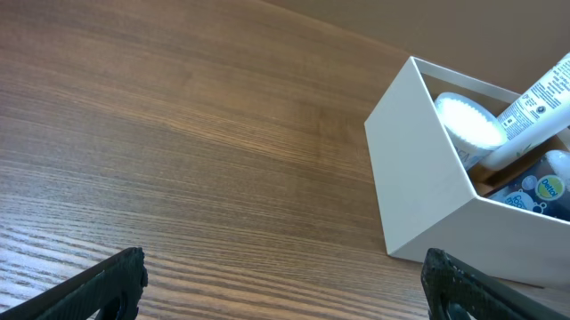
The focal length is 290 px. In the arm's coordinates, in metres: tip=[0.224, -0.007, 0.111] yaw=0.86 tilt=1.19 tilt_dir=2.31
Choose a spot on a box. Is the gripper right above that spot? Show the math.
Box: pixel (427, 192)
Spot straight below the gripper: below the image
Gap right in the image ≈ 0.139 m
Gap up in the image ≈ 0.096 m
Image right, in the arm's axes = (cos(yaw), sin(yaw)) = (cos(0.86), sin(0.86)) = (0.652, 0.758)
Image up, in the arm's axes = (-sin(yaw), cos(yaw)) = (-0.758, 0.652)
Move = gap right × image right + gap up × image up = 0.139 × (0.652, 0.758) + 0.096 × (-0.758, 0.652) = (0.018, 0.168) m
Goal = tip + move = (0.224, -0.007) + (0.018, 0.168) = (0.242, 0.161) m
Length of the move = √(0.018² + 0.168²) = 0.169 m
Lined up (within 0.02 m)? 0.169 ≥ 0.02, so no
